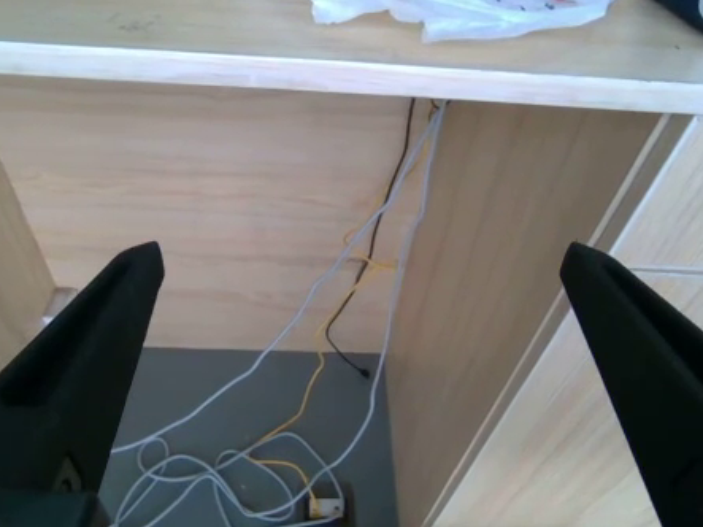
(1) Is the surface at <402, 394> less than 61 centimetres from the camera?
[A] No
[B] Yes
Solution: [A]
(2) Is the surface at <676, 253> less than 20 centimetres from the camera?
[A] Yes
[B] No
Solution: [B]
(3) Is the surface at <672, 135> less than 60 centimetres from the camera?
[A] Yes
[B] No
Solution: [A]
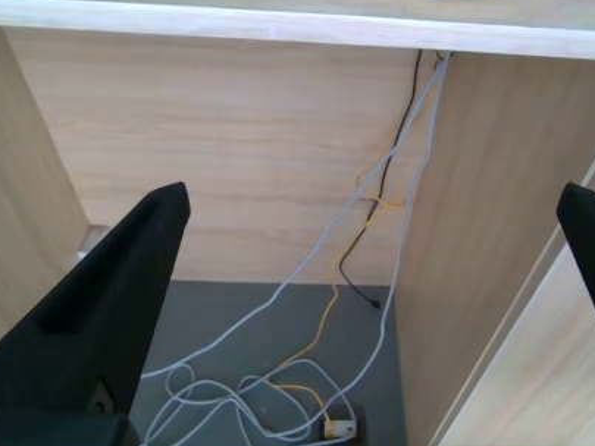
(4) Is the surface at <246, 66> less than 200 centimetres from the camera?
[A] No
[B] Yes
Solution: [B]
(5) Is the surface at <157, 162> less than 200 centimetres from the camera?
[A] Yes
[B] No
Solution: [A]
(6) Is the surface at <487, 38> less than 40 centimetres from the camera?
[A] Yes
[B] No
Solution: [A]
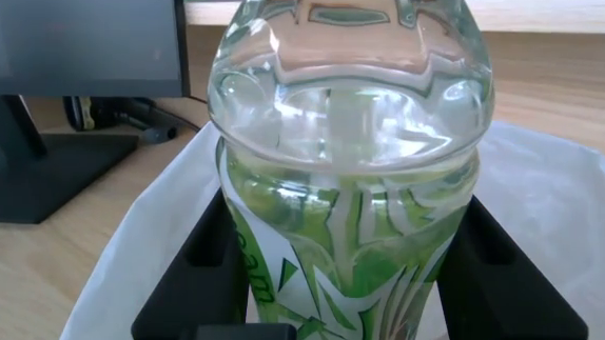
(7) Is the surface at <36, 106> less than 95 centimetres from the camera?
[A] Yes
[B] No
Solution: [A]
(8) Is the surface at <516, 42> less than 14 centimetres from the camera?
[A] Yes
[B] No
Solution: [B]
(9) Is the surface at <12, 83> less than 50 centimetres from the camera?
[A] Yes
[B] No
Solution: [A]
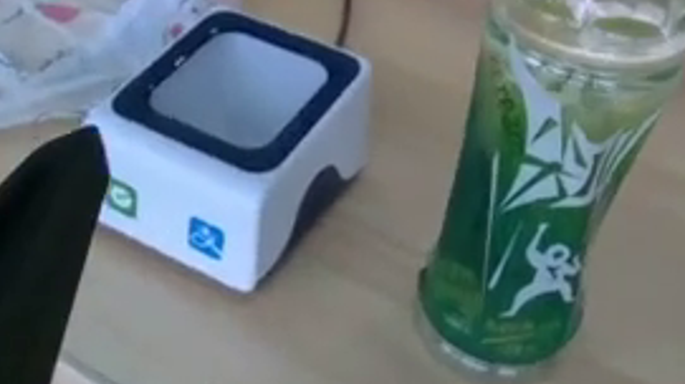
(10) Is the surface at <117, 301> less than 18 centimetres from the camera?
[A] No
[B] Yes
Solution: [A]
(11) Is the surface at <524, 132> less than 16 centimetres from the camera?
[A] Yes
[B] No
Solution: [B]
(12) Is the surface at <463, 173> less than 52 centimetres from the camera?
[A] No
[B] Yes
Solution: [B]
